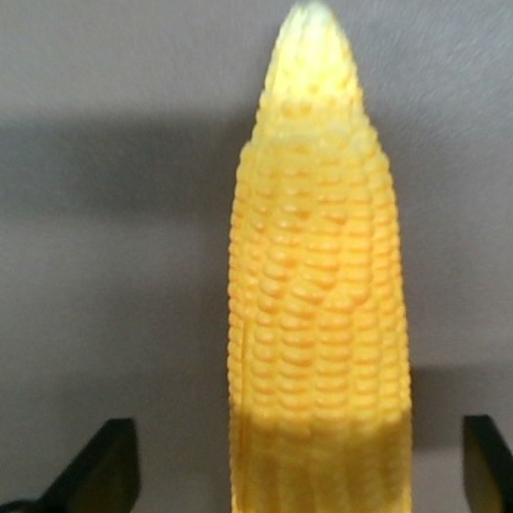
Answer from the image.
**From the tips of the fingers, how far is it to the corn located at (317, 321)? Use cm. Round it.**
~5 cm

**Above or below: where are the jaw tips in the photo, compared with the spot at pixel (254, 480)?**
above

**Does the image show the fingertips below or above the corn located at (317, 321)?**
below

